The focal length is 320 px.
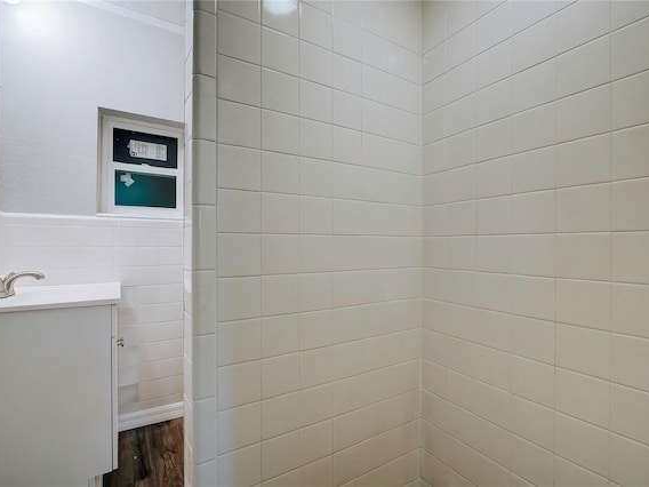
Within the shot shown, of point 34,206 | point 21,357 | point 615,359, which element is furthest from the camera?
point 34,206

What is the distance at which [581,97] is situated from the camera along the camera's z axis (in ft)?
2.60

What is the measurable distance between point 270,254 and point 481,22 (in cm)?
104

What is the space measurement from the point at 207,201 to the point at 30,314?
1203 mm

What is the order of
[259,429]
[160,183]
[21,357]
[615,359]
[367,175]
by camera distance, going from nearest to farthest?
[615,359], [259,429], [367,175], [21,357], [160,183]

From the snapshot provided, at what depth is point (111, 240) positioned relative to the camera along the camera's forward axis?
2140mm

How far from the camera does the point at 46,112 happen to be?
6.49ft

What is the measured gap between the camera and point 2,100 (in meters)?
1.87

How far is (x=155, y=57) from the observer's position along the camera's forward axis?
7.49 ft

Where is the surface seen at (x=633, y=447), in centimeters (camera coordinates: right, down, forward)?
(72, 48, 71)

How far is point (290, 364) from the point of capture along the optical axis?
97cm

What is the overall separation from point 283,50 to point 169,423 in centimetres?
251

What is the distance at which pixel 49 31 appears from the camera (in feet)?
6.53

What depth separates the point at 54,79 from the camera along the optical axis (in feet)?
6.55

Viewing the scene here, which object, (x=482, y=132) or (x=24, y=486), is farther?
(x=24, y=486)

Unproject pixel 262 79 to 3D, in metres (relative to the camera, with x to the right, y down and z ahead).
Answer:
(-0.18, -0.48, 0.92)

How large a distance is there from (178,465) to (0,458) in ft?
2.65

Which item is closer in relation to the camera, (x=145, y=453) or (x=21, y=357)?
(x=21, y=357)

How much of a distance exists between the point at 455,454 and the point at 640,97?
1.20 m

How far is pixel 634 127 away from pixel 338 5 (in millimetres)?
925

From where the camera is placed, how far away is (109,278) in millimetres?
2133

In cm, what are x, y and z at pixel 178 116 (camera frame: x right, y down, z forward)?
(-106, -93, 234)

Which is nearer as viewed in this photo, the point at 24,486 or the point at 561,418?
the point at 561,418
